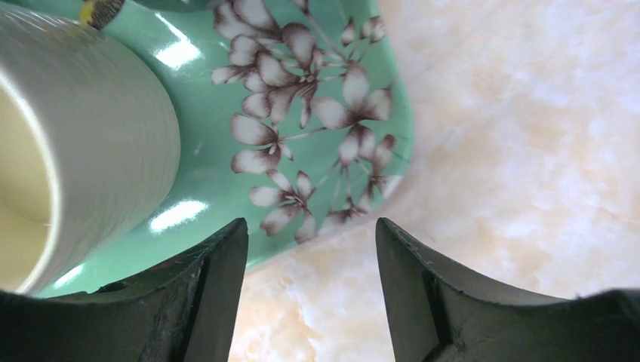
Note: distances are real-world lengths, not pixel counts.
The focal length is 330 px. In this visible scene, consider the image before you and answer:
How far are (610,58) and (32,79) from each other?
0.27 metres

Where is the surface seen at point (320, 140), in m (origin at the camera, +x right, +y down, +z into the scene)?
(0.000, -0.023, 0.173)

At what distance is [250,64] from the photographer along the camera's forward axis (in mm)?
159

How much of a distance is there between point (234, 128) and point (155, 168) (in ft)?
0.15

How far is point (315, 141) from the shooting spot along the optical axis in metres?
0.17

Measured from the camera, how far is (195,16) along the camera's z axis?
15.1 centimetres

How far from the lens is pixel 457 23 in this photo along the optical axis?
0.17m

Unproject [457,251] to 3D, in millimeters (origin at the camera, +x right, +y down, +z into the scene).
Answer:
(87, 43, 206)

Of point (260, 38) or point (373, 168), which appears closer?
point (260, 38)

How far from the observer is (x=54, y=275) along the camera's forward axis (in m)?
0.09

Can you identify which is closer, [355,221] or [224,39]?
[224,39]

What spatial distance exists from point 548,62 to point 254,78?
6.42 inches

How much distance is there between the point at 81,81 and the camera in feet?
0.33

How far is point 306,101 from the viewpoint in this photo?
16.7 centimetres

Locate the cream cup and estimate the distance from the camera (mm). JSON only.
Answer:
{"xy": [83, 142], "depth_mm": 92}

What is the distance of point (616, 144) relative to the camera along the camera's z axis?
20.0 centimetres

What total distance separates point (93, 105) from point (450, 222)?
0.19 meters

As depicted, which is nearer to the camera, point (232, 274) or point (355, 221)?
point (232, 274)
